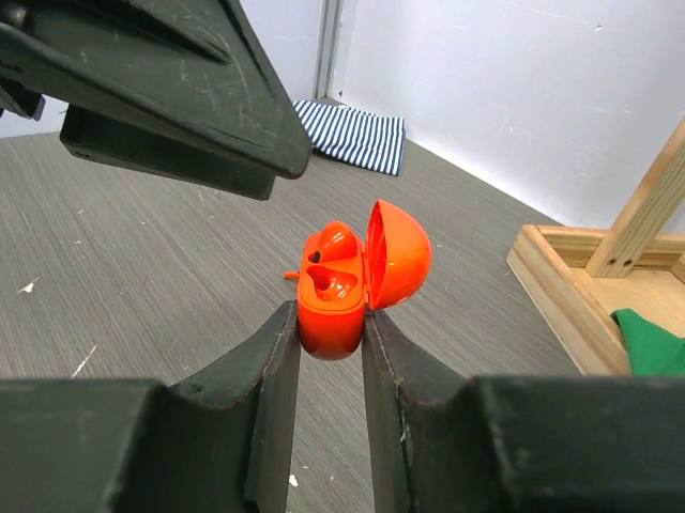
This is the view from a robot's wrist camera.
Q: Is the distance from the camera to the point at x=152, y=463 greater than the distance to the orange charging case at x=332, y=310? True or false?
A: False.
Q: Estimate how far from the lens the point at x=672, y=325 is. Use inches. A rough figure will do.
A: 17 inches.
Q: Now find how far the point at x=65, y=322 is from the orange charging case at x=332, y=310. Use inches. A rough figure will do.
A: 12 inches.
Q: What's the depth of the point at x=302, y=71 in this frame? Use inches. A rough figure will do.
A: 34 inches.
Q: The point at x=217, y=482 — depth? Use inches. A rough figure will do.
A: 2 inches.
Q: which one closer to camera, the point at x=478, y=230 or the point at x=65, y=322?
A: The point at x=65, y=322.
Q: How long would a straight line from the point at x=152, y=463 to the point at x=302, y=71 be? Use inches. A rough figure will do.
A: 36 inches.
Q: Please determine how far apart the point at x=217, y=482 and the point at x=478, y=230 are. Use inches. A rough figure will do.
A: 21 inches.
